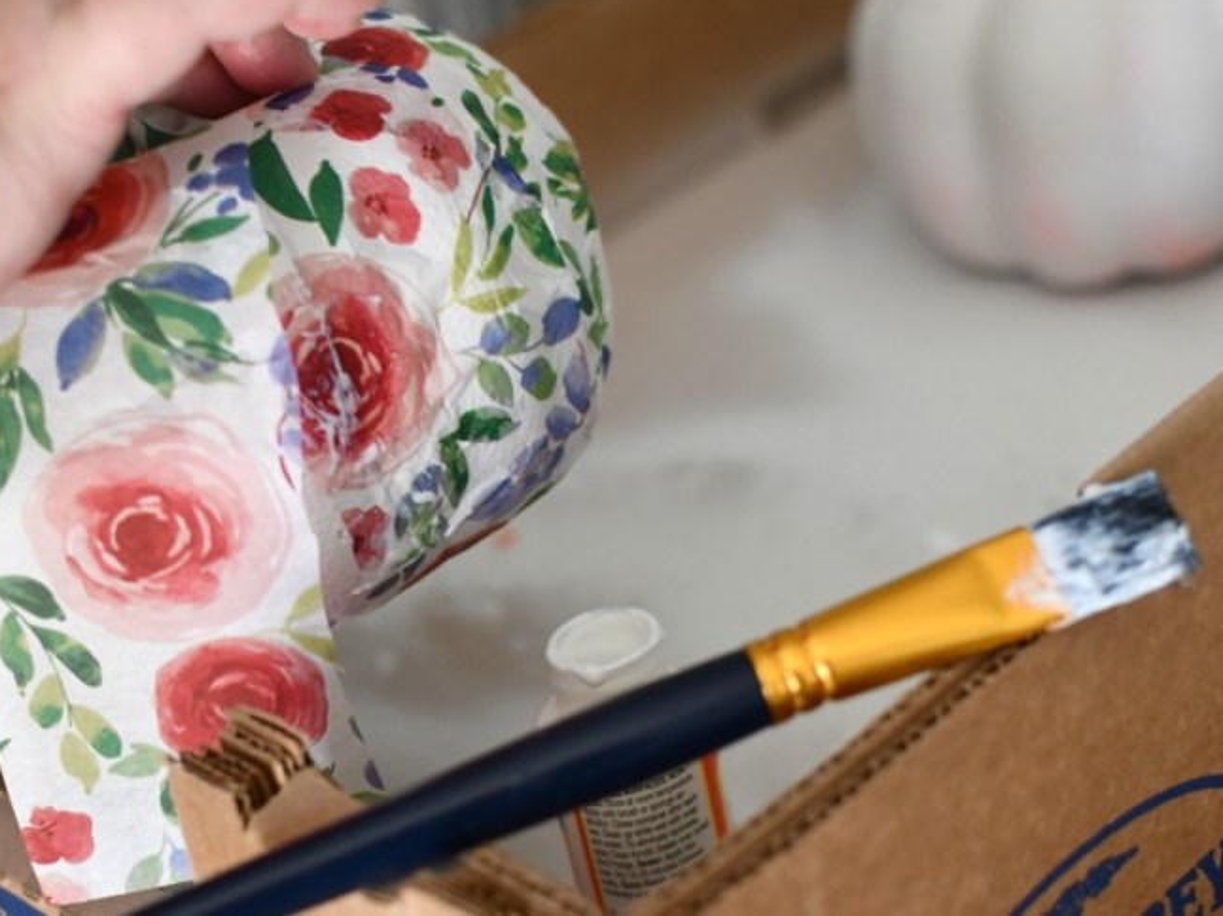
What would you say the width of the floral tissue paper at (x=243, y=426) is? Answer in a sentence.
The span of the floral tissue paper at (x=243, y=426) from edge to edge is 93 mm.
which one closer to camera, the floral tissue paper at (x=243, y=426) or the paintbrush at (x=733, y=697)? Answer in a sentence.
Checking the floral tissue paper at (x=243, y=426) against the paintbrush at (x=733, y=697), the one with less depth is the paintbrush.
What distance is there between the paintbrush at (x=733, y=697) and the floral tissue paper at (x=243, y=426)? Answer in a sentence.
The estimated distance from the floral tissue paper at (x=243, y=426) to the paintbrush at (x=733, y=697) is 121 mm.
